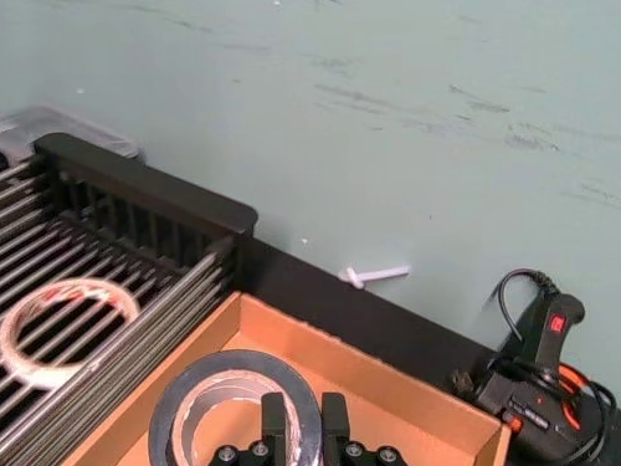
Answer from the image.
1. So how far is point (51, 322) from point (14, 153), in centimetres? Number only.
20.5
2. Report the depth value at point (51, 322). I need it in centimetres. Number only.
34.7
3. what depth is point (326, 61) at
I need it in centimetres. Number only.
36.4
